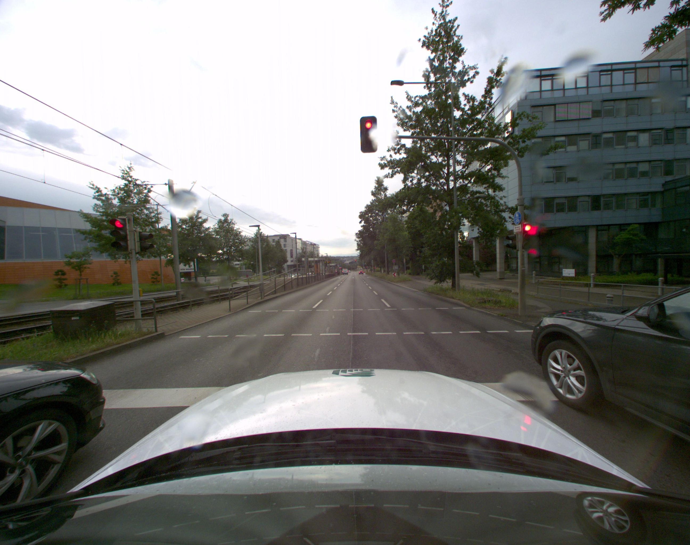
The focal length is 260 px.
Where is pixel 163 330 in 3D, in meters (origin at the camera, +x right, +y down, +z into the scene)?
(-5.21, 1.63, 7.20)

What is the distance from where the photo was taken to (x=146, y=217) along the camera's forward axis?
101 ft

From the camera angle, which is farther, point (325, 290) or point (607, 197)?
point (607, 197)

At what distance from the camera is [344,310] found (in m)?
10.3

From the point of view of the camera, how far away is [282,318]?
8775mm

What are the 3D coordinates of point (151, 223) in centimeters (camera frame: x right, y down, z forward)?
(-2361, -562, 3077)

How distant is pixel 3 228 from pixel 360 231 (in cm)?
4857

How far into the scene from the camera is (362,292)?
18.7 metres

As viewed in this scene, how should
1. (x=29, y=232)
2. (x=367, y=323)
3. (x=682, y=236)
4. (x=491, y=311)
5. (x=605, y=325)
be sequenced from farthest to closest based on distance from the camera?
(x=29, y=232) > (x=682, y=236) > (x=491, y=311) > (x=367, y=323) > (x=605, y=325)

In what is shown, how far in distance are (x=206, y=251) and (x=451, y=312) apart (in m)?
41.0

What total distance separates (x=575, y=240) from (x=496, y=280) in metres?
12.0

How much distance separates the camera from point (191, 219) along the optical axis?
133 feet

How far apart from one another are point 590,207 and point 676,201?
948 cm

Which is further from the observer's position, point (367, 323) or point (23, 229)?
point (23, 229)

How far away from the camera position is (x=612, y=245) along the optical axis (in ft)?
96.9

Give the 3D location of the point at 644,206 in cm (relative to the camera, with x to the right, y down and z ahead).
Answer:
(3793, -821, 3328)

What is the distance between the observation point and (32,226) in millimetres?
35073

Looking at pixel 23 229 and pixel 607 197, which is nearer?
pixel 607 197

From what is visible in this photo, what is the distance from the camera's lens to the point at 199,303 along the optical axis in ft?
46.7

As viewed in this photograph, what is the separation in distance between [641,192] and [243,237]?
197 ft

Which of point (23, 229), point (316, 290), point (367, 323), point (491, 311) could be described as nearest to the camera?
point (367, 323)

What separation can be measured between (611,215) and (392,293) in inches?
1157

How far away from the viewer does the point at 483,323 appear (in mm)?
7304
